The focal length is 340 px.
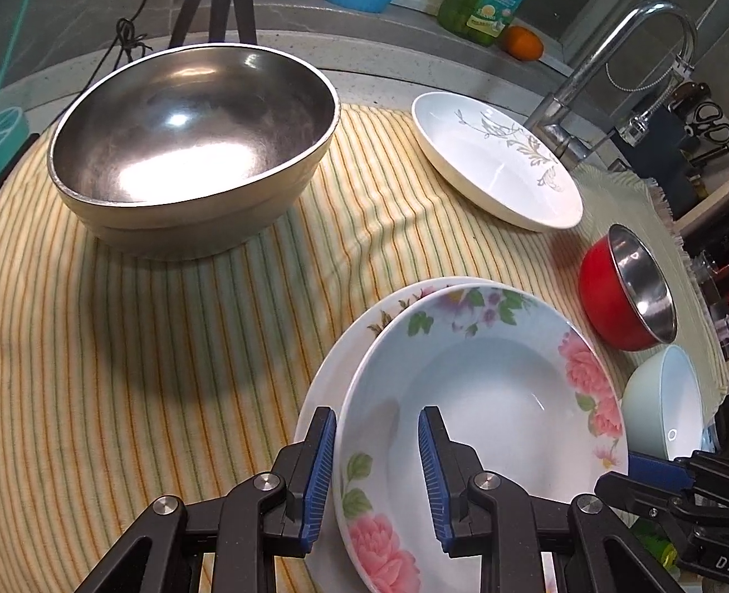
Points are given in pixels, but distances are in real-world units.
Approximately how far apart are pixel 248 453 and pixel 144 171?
6.07 inches

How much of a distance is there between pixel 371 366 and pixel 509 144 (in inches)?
12.26

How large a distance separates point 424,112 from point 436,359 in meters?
0.225

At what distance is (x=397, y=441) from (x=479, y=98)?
20.32 inches

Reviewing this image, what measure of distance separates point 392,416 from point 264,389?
5.9 centimetres

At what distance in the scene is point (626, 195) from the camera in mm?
415

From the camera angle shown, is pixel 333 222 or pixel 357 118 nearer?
pixel 333 222

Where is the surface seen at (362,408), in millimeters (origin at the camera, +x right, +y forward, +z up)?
(-1, 126, -43)

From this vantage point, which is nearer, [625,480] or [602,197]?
[625,480]

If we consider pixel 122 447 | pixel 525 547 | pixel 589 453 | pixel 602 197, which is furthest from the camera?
pixel 602 197

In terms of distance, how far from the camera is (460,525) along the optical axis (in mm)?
62

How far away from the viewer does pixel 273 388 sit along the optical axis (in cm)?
14.9

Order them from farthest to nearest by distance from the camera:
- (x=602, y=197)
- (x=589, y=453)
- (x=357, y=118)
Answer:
(x=602, y=197), (x=357, y=118), (x=589, y=453)

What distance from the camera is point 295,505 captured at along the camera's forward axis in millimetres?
68

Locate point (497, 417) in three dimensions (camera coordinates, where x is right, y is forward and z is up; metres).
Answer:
(0.071, 0.165, -0.064)

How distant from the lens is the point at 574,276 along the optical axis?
0.856 feet

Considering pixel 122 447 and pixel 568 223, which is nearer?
pixel 122 447

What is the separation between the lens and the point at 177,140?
0.162 metres

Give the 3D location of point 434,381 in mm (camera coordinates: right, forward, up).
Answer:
(33, 156, -40)

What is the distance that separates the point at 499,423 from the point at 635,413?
11.6 cm

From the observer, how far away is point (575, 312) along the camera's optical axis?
241mm

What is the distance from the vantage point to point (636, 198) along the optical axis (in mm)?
428

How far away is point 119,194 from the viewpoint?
0.137m
